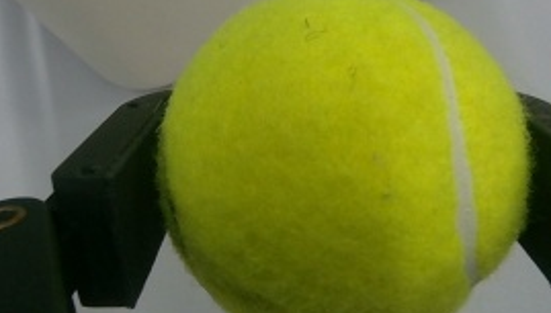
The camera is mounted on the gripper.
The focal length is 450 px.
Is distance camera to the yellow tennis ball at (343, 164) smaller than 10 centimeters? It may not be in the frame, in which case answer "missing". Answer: yes
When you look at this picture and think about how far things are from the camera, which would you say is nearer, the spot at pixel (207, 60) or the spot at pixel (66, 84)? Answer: the spot at pixel (207, 60)
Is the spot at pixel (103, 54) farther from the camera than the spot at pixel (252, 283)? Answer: yes
